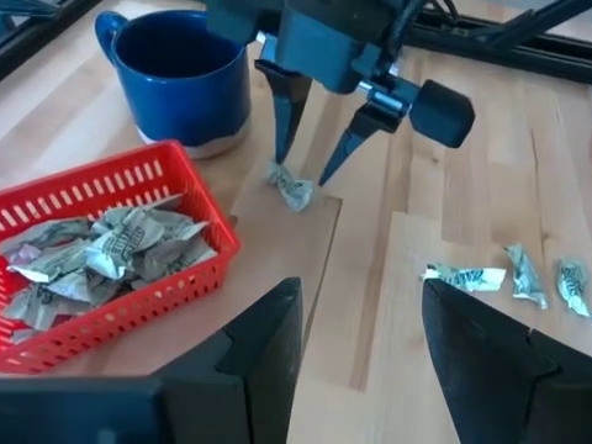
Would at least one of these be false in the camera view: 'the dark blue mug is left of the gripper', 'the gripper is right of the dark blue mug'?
no
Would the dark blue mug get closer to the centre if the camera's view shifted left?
yes
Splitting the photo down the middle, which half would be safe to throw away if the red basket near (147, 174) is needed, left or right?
right
